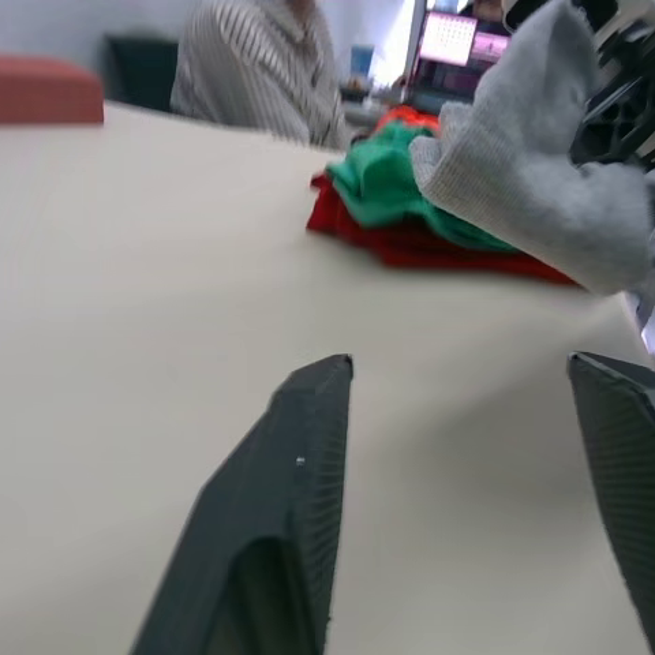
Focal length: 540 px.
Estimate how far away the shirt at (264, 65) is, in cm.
89.9
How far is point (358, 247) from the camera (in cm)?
40.9
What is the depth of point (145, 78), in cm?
85.5
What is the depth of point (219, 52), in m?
0.89
